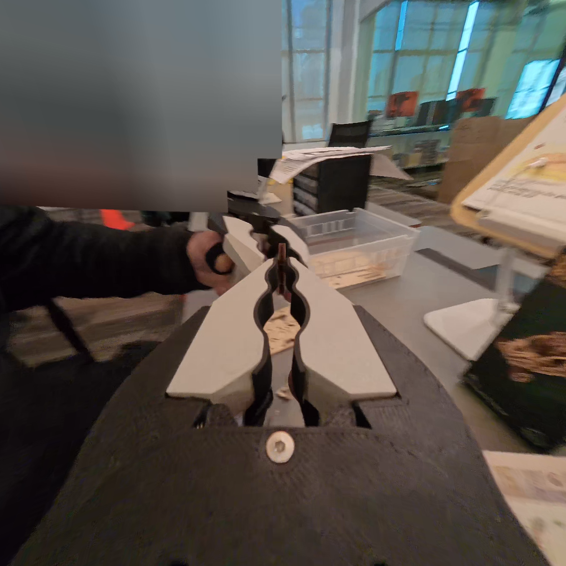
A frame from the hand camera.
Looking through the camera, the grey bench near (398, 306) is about 43.6 centimetres away.
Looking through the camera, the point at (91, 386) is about 33.0 centimetres away.
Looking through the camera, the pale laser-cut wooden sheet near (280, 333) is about 38.9 centimetres away.
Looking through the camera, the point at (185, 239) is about 32.6 centimetres away.
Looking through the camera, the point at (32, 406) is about 21.8 centimetres away.
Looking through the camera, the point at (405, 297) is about 45.8 centimetres away.
